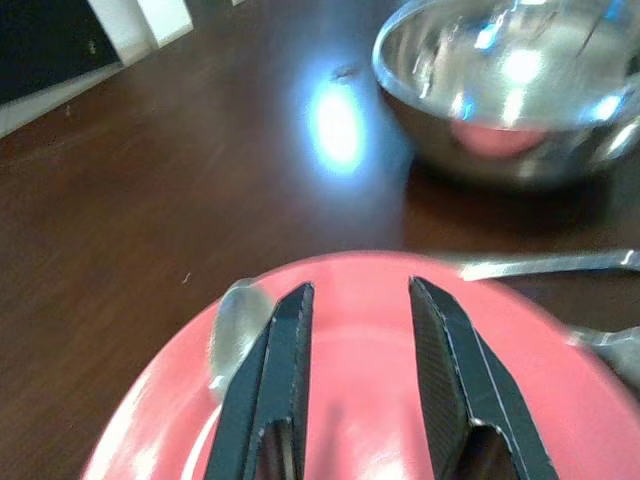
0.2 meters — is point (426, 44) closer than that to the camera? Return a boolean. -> False
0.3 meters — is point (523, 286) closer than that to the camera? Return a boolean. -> True
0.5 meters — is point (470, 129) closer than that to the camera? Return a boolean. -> True
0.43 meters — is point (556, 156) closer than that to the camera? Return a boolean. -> True
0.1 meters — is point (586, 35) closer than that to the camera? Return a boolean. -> False
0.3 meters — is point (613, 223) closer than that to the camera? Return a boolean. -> True
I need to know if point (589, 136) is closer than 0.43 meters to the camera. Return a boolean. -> True
